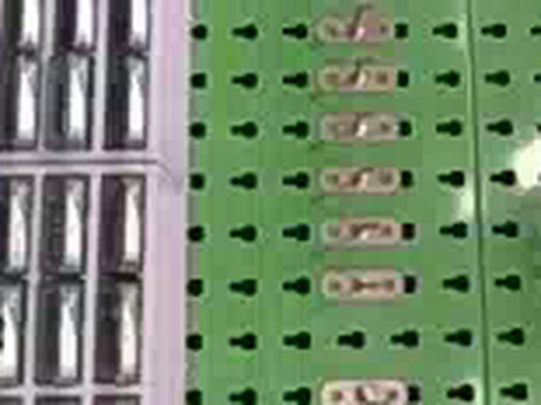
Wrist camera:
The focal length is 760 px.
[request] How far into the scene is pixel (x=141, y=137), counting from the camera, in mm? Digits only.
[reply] 582
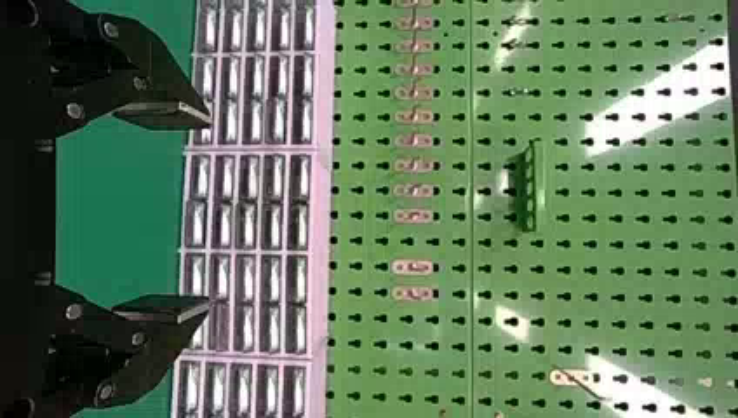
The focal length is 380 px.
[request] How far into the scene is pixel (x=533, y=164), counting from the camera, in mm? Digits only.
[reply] 667
